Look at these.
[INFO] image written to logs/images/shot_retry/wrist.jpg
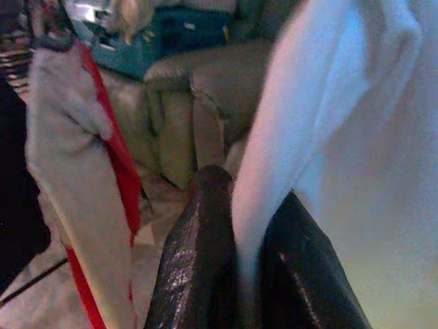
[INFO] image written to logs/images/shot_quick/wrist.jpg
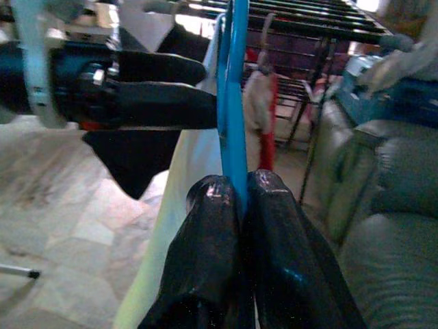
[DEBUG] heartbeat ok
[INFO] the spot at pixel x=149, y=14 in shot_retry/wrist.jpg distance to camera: 0.825 meters
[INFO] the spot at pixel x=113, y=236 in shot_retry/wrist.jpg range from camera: 0.443 meters
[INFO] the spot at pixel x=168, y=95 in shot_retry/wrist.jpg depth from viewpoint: 0.876 meters
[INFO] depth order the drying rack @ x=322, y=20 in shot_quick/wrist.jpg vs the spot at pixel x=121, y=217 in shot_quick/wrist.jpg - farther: the spot at pixel x=121, y=217 in shot_quick/wrist.jpg
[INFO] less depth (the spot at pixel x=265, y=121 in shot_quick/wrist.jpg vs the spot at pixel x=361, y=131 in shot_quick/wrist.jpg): the spot at pixel x=265, y=121 in shot_quick/wrist.jpg
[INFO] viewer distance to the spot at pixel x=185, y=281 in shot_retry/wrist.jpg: 0.053 meters
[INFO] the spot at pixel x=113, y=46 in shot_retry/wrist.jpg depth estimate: 0.991 meters
